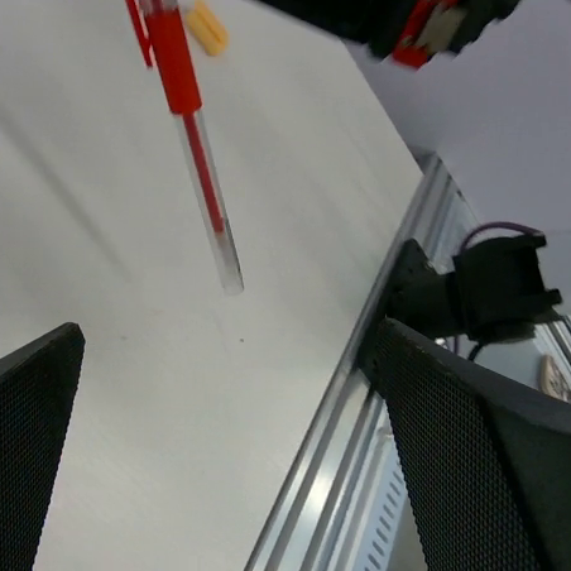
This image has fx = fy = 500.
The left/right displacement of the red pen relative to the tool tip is 0.02m left.
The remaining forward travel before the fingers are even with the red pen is 0.06m.
